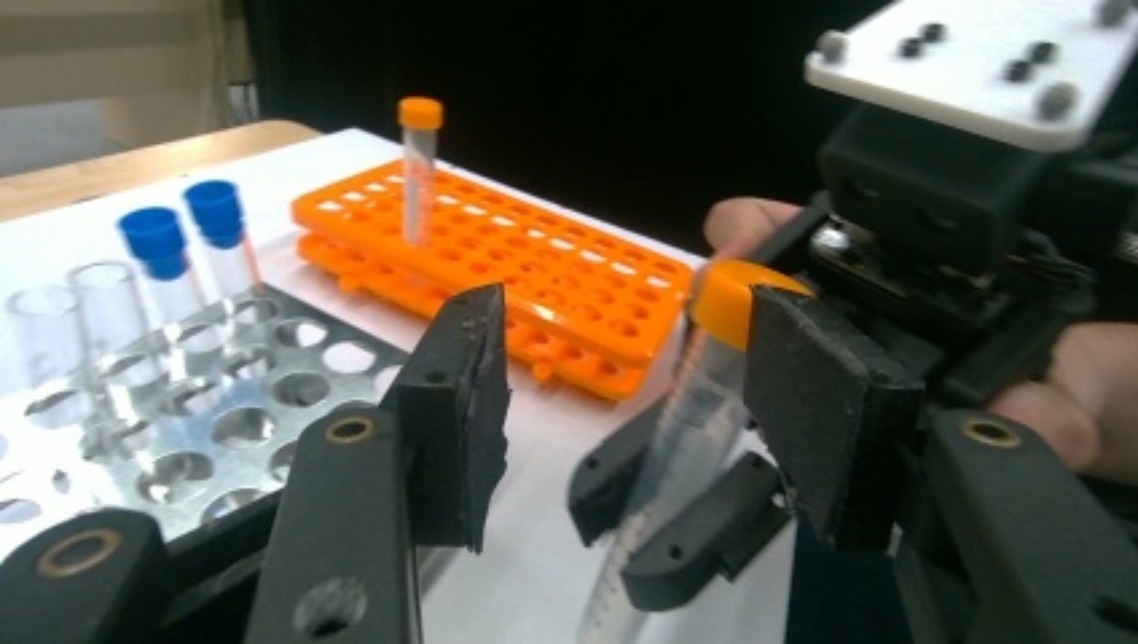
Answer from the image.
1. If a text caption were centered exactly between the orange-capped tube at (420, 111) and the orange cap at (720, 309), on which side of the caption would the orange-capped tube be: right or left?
left
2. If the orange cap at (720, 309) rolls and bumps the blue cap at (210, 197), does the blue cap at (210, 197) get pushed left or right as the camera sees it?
left
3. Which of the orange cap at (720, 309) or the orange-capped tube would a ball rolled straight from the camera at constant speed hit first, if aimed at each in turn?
the orange cap
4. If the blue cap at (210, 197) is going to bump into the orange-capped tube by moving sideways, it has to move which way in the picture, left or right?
right
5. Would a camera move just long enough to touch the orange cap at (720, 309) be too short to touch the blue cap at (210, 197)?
yes
